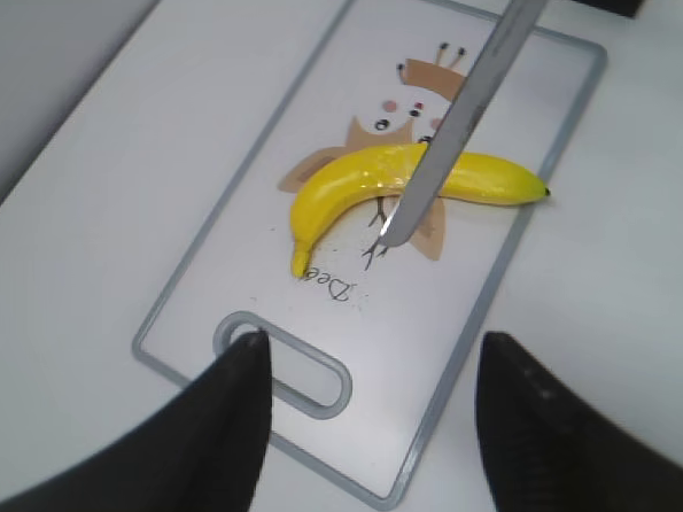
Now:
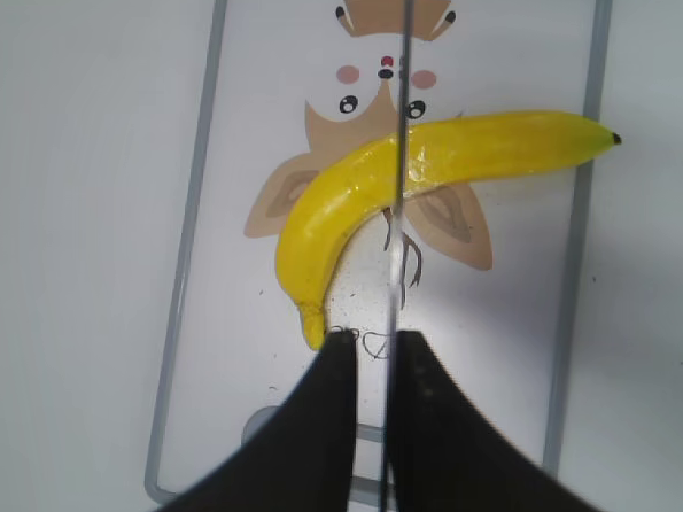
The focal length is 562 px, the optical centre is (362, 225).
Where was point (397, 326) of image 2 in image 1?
[358, 281]
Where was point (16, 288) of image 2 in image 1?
[104, 175]
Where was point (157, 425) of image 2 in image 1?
[160, 298]
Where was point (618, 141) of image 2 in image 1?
[548, 194]
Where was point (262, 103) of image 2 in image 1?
[324, 107]
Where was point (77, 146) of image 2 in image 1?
[189, 96]
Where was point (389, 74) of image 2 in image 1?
[417, 114]
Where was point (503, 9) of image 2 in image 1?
[506, 98]
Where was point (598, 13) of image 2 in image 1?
[568, 119]
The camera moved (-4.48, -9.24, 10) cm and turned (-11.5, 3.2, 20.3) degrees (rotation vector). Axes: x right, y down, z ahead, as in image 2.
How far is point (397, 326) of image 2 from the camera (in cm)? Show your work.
Same point in image 1: (358, 281)
Lens distortion: small
Without the rotation = (358, 281) rotated by (11.5, -3.2, -20.3) degrees = (327, 174)
Shift in y = 174 - 326 = -152 px
Pixels from centre = 174 - 225 = -51 px
Depth = (focal length × move down - pixels from centre × move ahead) / shift = (562 × (-9.24) - (-51) × 10) / (-152) = (-5192.88 - (-510)) / (-152) = -4682.88 / (-152) = 30.8 cm
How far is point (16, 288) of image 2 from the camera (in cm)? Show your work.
Same point in image 1: (104, 175)
Lens distortion: small
Without the rotation = (104, 175) rotated by (11.5, -3.2, -20.3) degrees = (37, 162)
Shift in y = 162 - 288 = -126 px
Pixels from centre = 162 - 225 = -63 px
Depth = (focal length × move down - pixels from centre × move ahead) / shift = (562 × (-9.24) - (-63) × 10) / (-126) = (-5192.88 - (-630)) / (-126) = -4562.88 / (-126) = 36.2 cm
